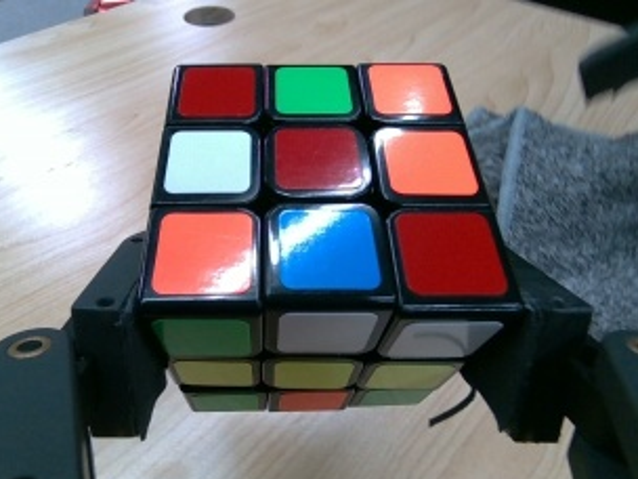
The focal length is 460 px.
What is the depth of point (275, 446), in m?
0.169
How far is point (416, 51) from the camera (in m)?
0.384
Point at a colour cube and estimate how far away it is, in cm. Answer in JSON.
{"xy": [326, 286], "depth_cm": 7.0}
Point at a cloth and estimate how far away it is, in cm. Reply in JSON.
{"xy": [601, 219], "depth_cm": 22.5}
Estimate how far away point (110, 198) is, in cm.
26.1
